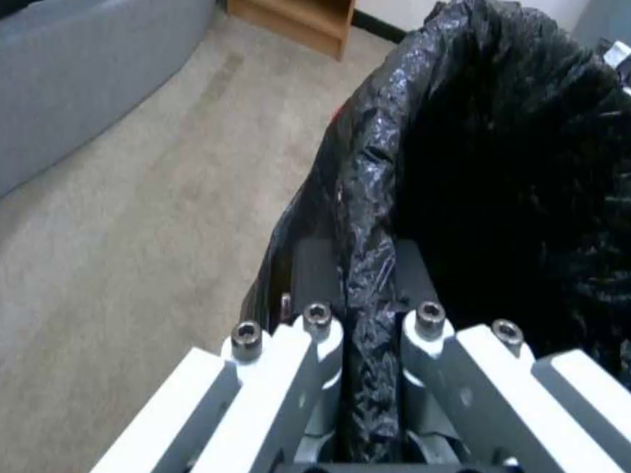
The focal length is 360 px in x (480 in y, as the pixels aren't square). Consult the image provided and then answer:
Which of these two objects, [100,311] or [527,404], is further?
[100,311]

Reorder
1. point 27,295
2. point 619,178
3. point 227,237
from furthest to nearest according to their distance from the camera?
1. point 227,237
2. point 27,295
3. point 619,178

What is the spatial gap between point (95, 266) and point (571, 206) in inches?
22.43

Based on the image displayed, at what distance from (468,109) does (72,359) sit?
0.49 metres

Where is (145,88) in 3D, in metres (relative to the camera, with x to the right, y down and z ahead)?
(-0.365, -0.240, 0.759)

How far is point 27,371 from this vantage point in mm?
419

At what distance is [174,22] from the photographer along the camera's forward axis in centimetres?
80.0

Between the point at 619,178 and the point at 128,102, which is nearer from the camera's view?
the point at 619,178

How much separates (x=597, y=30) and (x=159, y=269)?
1.50 metres

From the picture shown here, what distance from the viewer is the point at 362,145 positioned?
4.57 inches

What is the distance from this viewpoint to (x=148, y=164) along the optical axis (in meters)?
0.67

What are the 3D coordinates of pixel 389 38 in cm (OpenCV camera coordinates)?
(30.2, -60.2, 142.5)

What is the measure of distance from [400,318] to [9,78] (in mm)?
621

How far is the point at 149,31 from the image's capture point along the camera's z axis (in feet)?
2.38

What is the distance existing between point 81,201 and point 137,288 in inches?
6.59

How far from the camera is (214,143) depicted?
2.487ft

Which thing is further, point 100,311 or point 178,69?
point 178,69

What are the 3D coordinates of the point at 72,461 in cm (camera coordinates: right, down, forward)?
(-26.2, 18.2, 38.4)

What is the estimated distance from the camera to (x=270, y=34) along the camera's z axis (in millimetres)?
1152

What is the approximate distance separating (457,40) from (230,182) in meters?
0.60

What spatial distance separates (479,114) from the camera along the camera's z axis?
175 mm

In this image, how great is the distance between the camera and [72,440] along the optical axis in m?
0.39

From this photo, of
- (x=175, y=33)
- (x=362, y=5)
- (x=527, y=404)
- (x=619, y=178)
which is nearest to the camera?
(x=527, y=404)
